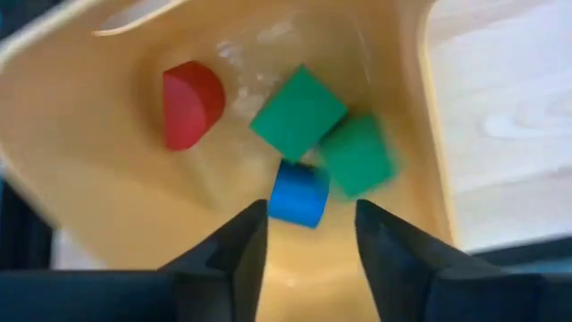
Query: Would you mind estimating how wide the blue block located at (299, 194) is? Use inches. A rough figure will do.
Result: roughly 1 inch
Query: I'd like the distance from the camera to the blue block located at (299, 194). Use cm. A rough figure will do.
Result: roughly 15 centimetres
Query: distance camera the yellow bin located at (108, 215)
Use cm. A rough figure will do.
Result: roughly 13 centimetres
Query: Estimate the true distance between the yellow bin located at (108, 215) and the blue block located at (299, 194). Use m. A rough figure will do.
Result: roughly 0.09 metres
